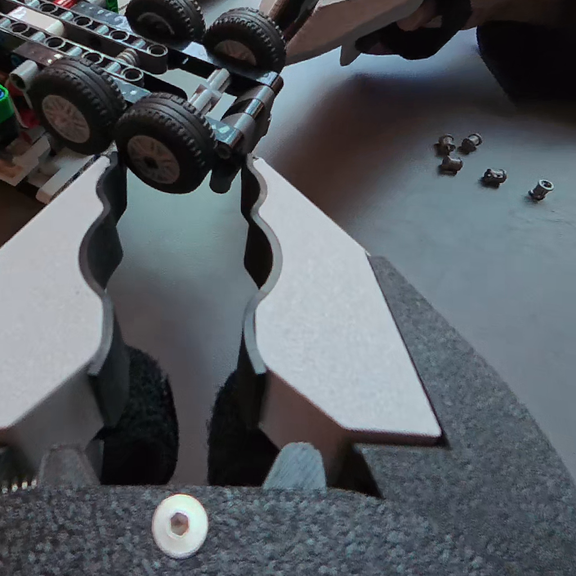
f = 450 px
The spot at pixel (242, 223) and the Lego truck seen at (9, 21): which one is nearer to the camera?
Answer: the Lego truck seen at (9, 21)
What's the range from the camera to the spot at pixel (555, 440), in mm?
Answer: 204mm
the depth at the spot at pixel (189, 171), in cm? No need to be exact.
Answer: 12cm
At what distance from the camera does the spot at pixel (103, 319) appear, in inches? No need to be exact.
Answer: 3in
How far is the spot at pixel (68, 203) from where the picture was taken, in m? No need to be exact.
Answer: 0.10m
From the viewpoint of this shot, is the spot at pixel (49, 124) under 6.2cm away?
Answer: no
